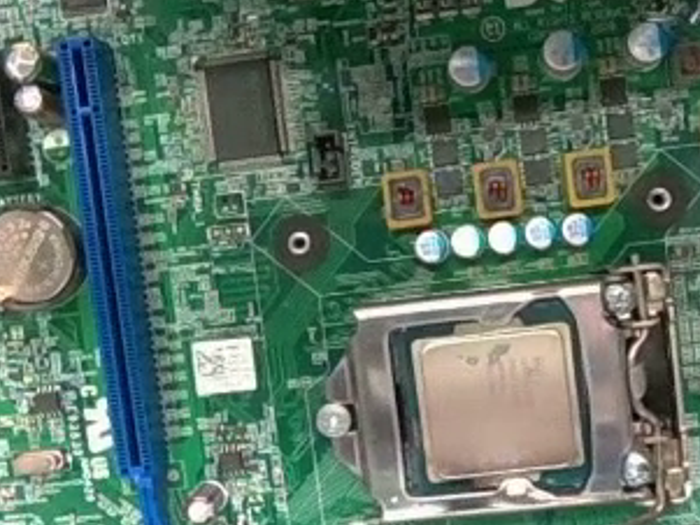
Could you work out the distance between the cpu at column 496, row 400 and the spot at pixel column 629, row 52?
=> approximately 75 millimeters
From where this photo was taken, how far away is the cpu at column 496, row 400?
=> approximately 187 millimeters
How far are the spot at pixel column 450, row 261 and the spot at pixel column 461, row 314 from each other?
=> approximately 12 millimeters
